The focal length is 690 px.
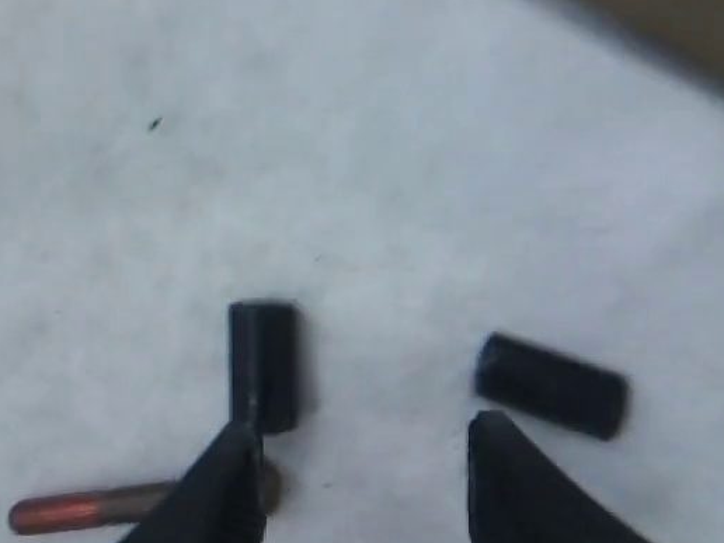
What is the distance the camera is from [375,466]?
7.35 inches

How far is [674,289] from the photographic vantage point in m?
0.181

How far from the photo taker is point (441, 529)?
0.184 meters

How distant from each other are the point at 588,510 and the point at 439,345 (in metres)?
0.101

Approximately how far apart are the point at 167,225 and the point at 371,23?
0.265 ft

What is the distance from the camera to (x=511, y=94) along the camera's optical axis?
0.188 metres

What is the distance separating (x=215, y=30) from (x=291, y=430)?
11.5 cm

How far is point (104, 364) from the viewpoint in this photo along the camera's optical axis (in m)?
0.195

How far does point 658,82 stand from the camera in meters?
0.183

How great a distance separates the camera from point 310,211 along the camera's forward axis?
0.191 metres

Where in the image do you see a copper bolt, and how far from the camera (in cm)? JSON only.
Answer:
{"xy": [87, 507], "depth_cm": 19.2}

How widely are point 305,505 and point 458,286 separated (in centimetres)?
7.2

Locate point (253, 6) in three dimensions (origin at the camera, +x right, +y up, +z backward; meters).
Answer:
(-0.031, 0.076, -0.198)

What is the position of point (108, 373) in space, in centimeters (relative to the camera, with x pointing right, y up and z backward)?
(-7.1, -2.9, -19.5)

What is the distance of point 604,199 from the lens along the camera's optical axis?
0.603ft
